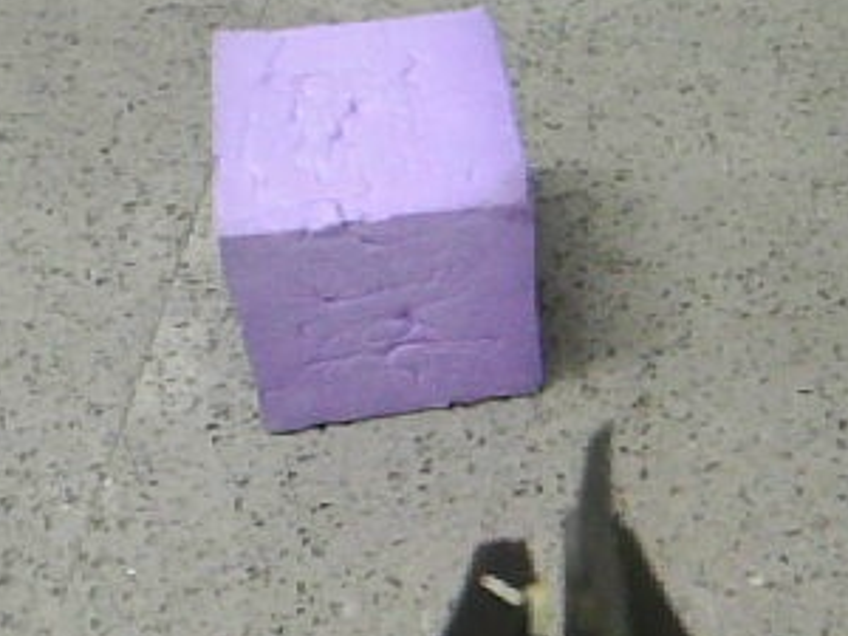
From the image, estimate how long the purple cube at pixel (377, 221) really is. (Unit: mm) Leave out the unit.
81
What does the purple cube at pixel (377, 221) measure across? (Unit: mm) Leave out the unit.
57
Could you estimate how far the purple cube at pixel (377, 221) is from the camera? (Unit: mm) Leave out the unit.
253
